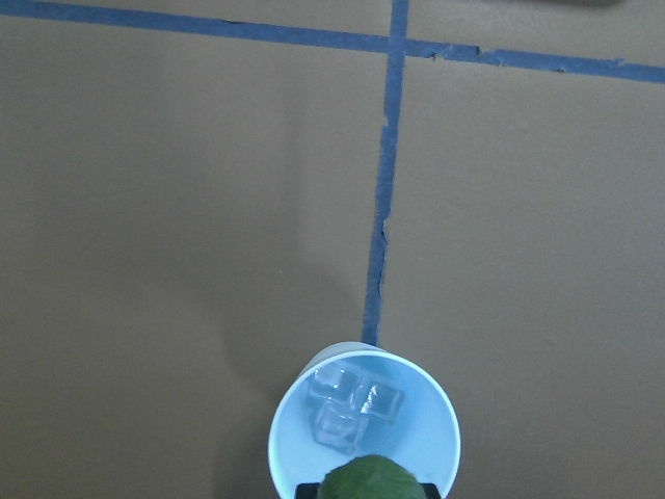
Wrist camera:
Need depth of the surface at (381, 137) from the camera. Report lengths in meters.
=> Maybe 0.279 m.
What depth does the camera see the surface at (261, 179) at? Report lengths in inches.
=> Close to 10.8 in.
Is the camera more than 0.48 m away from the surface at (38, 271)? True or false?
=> false
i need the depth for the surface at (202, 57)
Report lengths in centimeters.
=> Roughly 27.4 cm.
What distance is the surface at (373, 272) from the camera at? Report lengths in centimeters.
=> I'd say 27.7 cm.
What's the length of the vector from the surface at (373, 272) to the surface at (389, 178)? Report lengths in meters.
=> ~0.055 m
